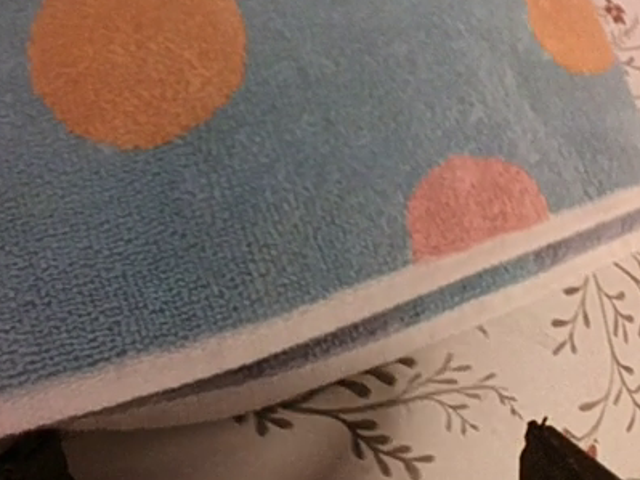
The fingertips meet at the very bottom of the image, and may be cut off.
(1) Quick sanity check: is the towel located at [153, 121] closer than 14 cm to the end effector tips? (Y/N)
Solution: Y.
